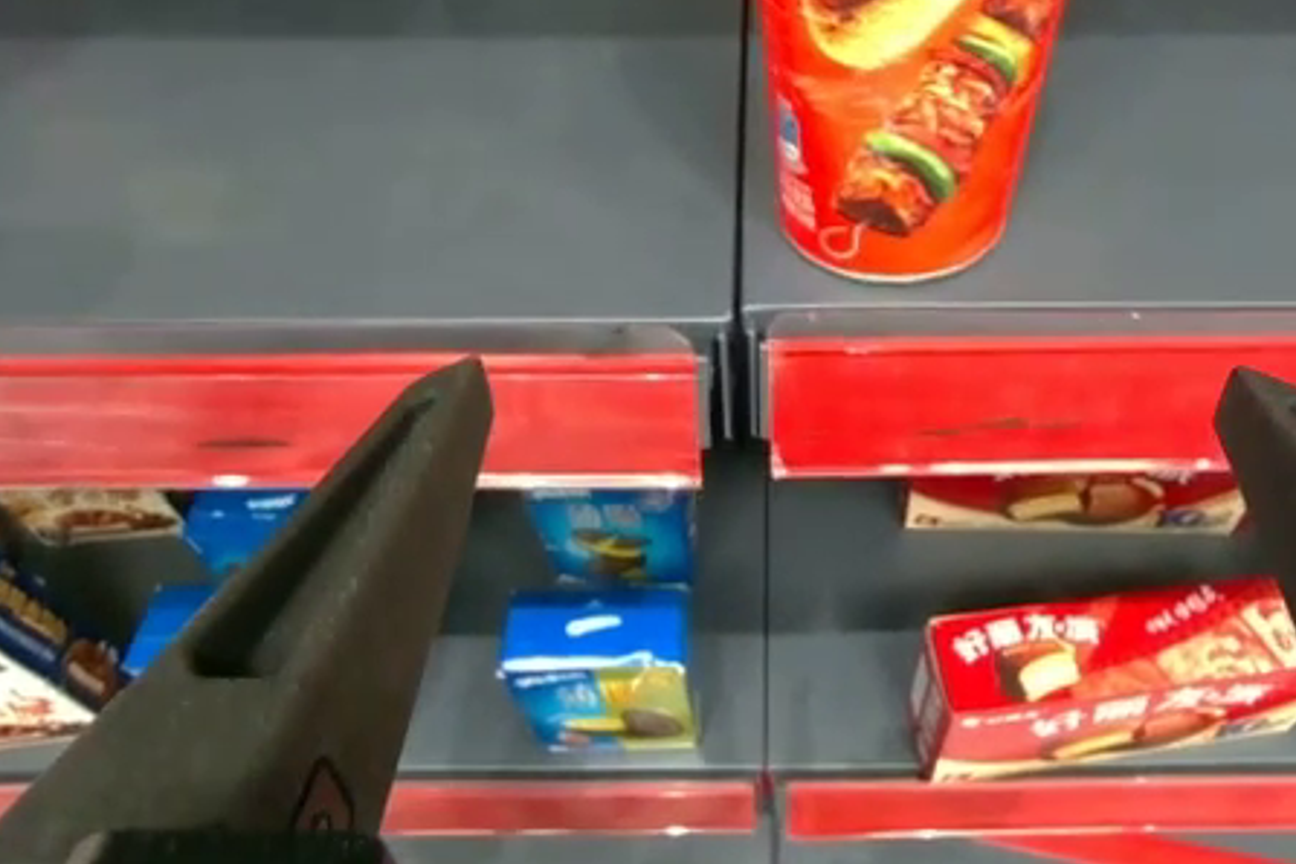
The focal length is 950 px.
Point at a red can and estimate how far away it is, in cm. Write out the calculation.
Position in the image: (917, 76)
Edge pixels: (769, 91), (1039, 91)
Size in pixels = 1039 − 769 = 270 px
True size ≈ 6.5 cm
Depth = focal length × true size ÷ size in pixels = 950 × 6.5 ÷ 270 = 22.9 cm
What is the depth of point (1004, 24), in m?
0.208
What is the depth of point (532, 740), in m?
0.559
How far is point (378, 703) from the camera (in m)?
0.088
